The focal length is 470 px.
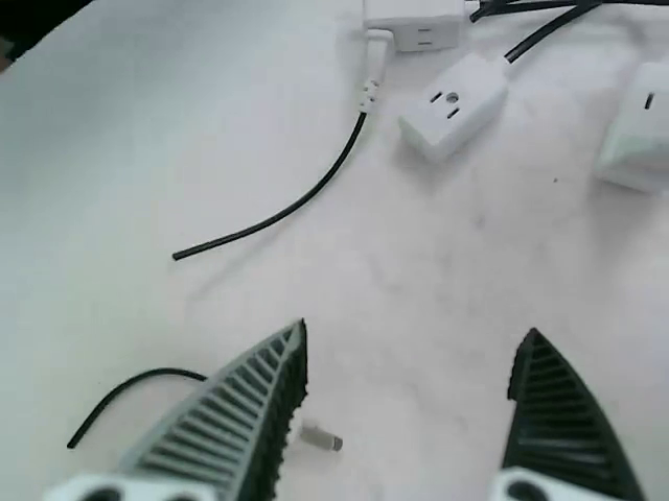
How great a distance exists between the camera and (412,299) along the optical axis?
23.0 cm

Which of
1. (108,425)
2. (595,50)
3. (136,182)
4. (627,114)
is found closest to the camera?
(627,114)

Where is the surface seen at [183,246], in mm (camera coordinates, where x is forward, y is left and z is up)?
(275, 89, 3)

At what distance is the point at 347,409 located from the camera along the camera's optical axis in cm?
22.9

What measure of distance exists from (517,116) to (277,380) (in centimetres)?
19.1

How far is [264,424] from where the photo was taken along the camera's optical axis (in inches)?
3.60

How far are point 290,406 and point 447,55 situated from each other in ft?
0.690

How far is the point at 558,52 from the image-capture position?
23.3 centimetres

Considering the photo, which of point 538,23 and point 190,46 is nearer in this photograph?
point 538,23

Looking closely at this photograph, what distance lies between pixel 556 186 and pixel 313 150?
126mm

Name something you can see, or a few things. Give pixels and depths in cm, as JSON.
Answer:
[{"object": "small metal pin", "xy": [319, 439], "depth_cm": 21.9}, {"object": "white outlet socket", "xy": [455, 102], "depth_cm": 22.2}, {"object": "white plug", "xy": [413, 23], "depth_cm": 22.9}]

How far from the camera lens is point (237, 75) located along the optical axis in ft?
0.948

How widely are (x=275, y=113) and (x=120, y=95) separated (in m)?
0.117

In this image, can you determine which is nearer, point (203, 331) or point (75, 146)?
point (203, 331)

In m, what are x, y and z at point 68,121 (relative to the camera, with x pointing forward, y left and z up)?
(0.325, 0.183, 0.089)

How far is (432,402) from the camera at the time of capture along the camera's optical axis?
218 mm

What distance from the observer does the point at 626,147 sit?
20.2 cm

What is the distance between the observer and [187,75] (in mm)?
301
